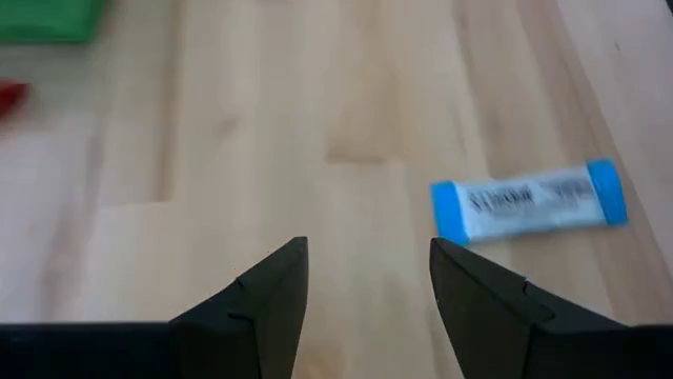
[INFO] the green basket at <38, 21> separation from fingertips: 239 mm.
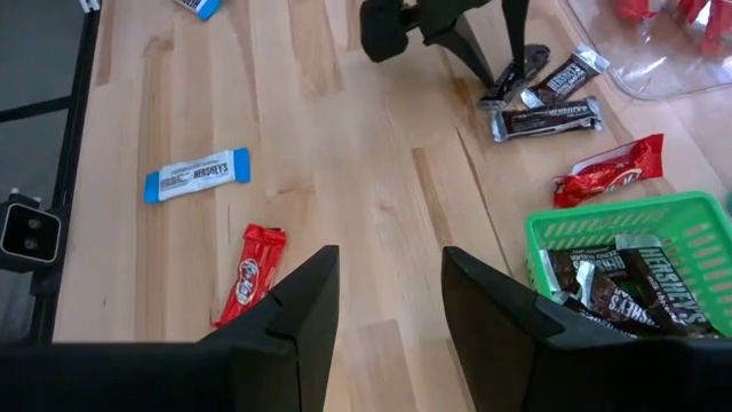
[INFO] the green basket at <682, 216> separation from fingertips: 227 mm.
